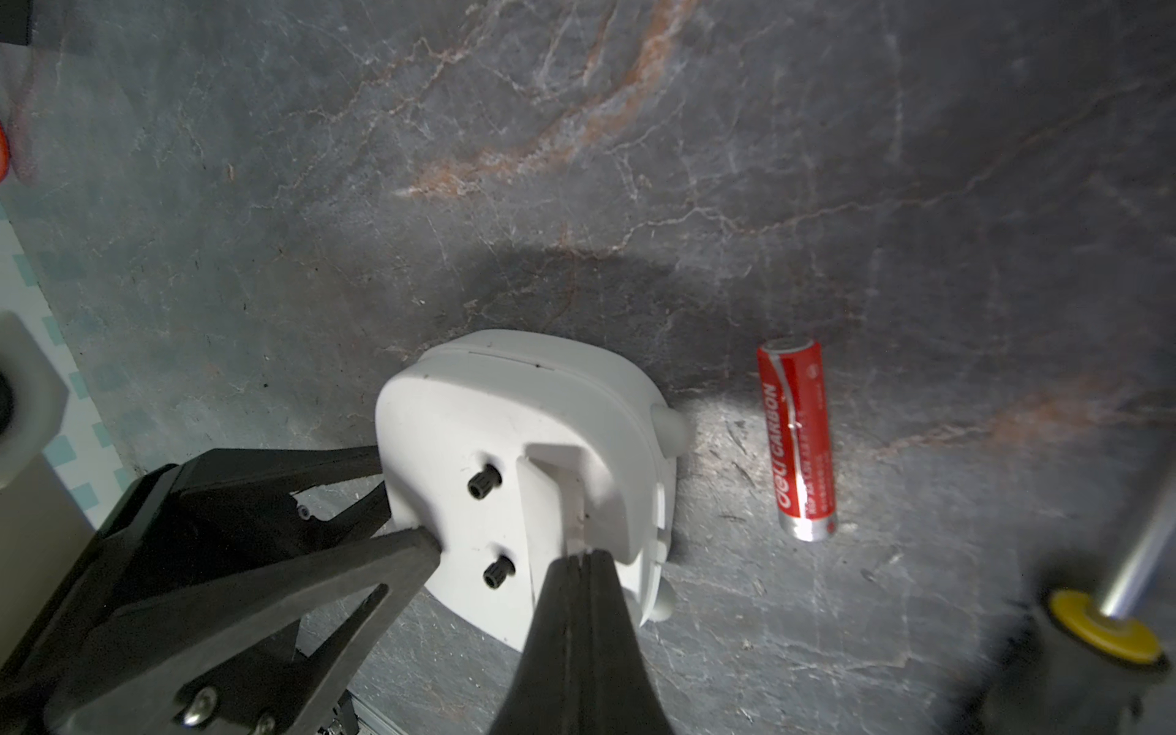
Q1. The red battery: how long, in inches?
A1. 1.9 inches

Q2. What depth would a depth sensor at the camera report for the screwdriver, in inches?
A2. 3.4 inches

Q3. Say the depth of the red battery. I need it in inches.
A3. 3.7 inches

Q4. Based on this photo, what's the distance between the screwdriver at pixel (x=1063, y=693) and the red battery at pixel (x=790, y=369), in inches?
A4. 3.3 inches

